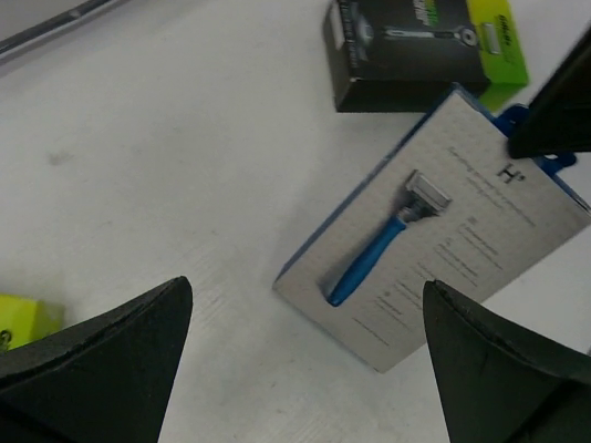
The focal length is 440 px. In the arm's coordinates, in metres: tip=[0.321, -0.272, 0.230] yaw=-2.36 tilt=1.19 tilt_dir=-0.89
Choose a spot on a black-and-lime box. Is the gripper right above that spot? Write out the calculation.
Black-and-lime box: pixel (400, 44)
Going straight down, the gripper lands at: (255, 333)
Error right in the image ≈ 0.107 m
Error up in the image ≈ 0.247 m
Image right, in the arm's axes = (cos(yaw), sin(yaw)) = (cos(-2.36), sin(-2.36)) = (-0.710, -0.704)
Image up, in the arm's axes = (-sin(yaw), cos(yaw)) = (0.704, -0.710)
Move = error right * image right + error up * image up = 0.107 * (-0.710, -0.704) + 0.247 * (0.704, -0.710) = (0.098, -0.251) m
New position = tip + move = (0.321, -0.272) + (0.098, -0.251) = (0.419, -0.523) m
Distance to move = sqrt(0.098^2 + (-0.251)^2) = 0.269 m
Lined up (within 0.02 m)? 0.269 >= 0.02, so no
